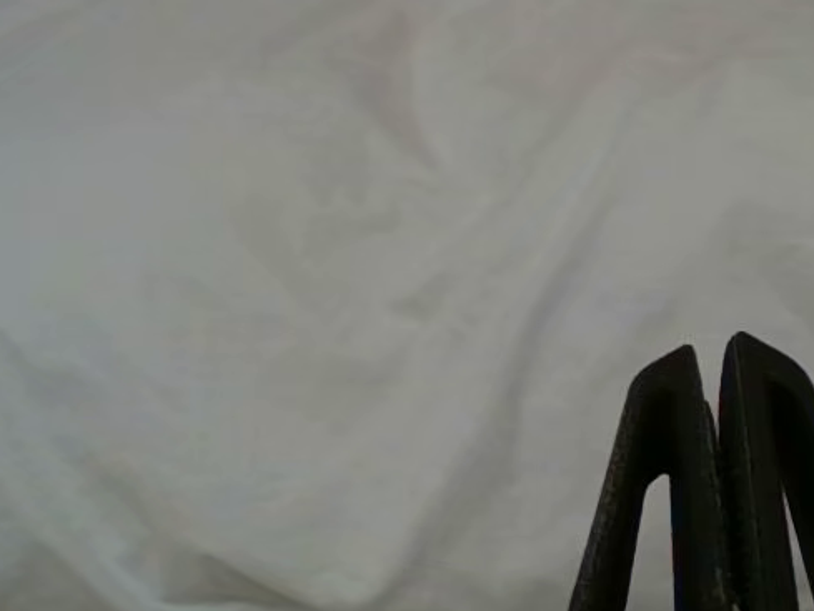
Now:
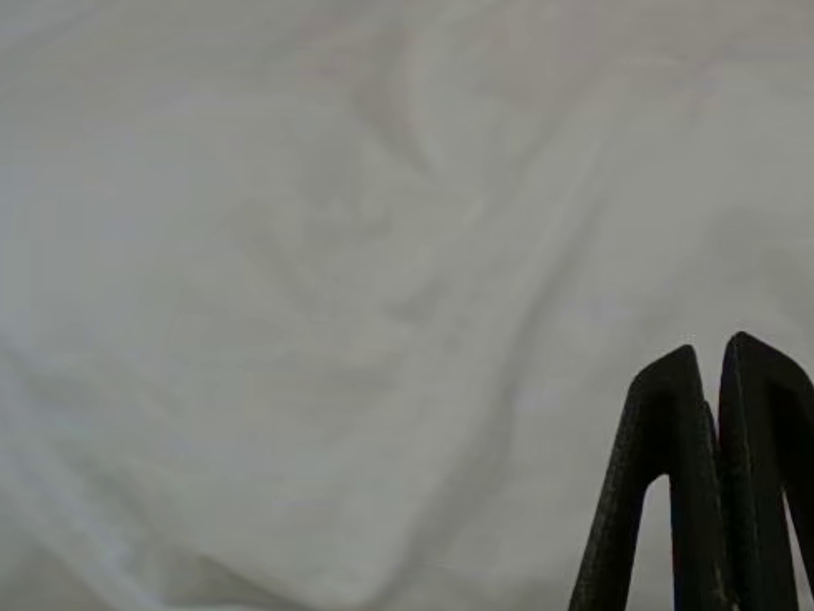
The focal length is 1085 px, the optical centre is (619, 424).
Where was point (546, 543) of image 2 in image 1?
[551, 542]
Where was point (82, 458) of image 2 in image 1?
[81, 453]
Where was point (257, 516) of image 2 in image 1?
[258, 513]
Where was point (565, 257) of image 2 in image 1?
[571, 253]
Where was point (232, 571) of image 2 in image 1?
[233, 569]
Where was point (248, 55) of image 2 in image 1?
[251, 47]
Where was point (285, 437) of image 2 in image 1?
[287, 433]
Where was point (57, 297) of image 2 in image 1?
[57, 290]
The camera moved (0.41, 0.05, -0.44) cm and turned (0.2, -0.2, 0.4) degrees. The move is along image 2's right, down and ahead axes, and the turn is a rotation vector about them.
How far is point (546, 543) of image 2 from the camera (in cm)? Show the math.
Same point in image 1: (551, 542)
Lens distortion: small
Without the rotation = (551, 542) rotated by (-0.2, 0.2, -0.4) degrees = (556, 546)
Parallax in x = 556 - 546 = 10 px
Pixels from centre = 556 - 619 = -63 px
Depth = (focal length * move right - pixels from centre * move ahead) / parallax = (1085 * 0.41 - (-63) * (-0.44)) / 10 = (444.85 - 27.72) / 10 = 417.13 / 10 = 41.7 cm
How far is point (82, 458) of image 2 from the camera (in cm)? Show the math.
Same point in image 1: (81, 453)
Lens distortion: small
Without the rotation = (81, 453) rotated by (-0.2, 0.2, -0.4) degrees = (86, 460)
Parallax in x = 86 - 82 = 4 px, too small to triangulate
Depth ~ 43.2 cm
